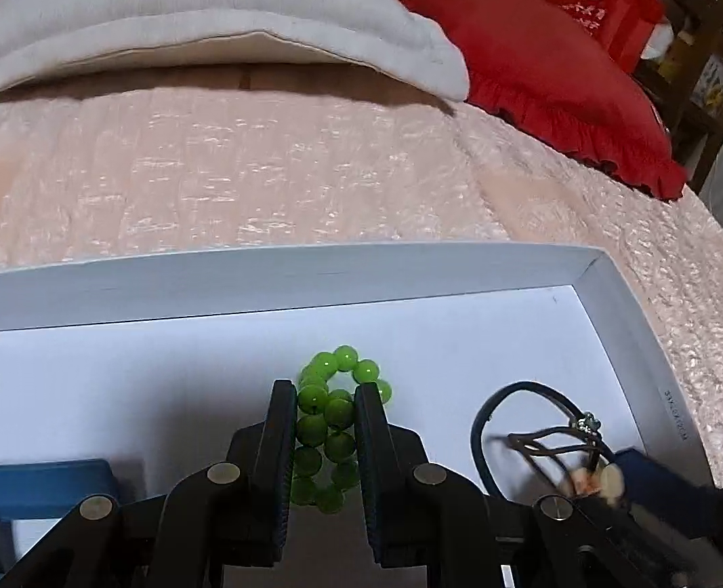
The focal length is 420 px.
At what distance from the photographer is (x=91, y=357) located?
130 millimetres

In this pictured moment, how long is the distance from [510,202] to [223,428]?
217mm

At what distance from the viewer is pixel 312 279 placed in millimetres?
156

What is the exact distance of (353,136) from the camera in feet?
0.831

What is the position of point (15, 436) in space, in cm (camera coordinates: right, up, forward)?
(-12.2, -5.2, 10.4)

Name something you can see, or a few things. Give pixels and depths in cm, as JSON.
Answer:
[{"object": "white tray", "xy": [253, 278], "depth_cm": 14.6}, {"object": "blue holder", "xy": [23, 506], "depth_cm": 7.5}]

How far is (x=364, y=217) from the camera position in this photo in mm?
212

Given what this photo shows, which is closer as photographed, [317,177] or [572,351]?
[572,351]

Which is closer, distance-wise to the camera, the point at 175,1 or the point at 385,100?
the point at 175,1

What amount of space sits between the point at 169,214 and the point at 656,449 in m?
0.277

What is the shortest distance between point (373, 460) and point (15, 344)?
0.470 feet

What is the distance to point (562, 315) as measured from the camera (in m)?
0.211

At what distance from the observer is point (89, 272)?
119 millimetres

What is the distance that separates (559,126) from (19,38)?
447mm

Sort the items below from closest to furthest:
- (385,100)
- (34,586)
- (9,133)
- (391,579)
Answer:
(34,586) → (391,579) → (9,133) → (385,100)

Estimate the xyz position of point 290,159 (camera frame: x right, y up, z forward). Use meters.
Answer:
(-0.039, 0.076, 0.225)

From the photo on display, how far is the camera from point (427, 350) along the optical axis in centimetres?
17.4

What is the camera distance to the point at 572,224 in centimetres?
26.5
